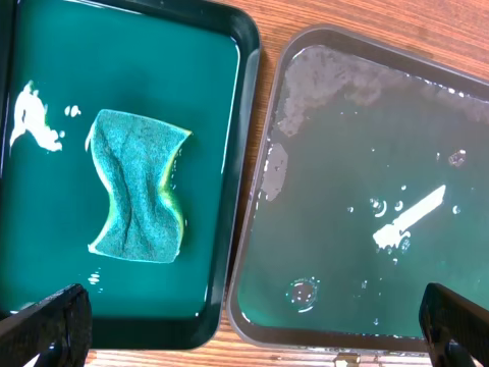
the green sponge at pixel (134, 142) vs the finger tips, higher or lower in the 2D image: higher
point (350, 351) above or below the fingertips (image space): below
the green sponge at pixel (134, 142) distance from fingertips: 0.184 m
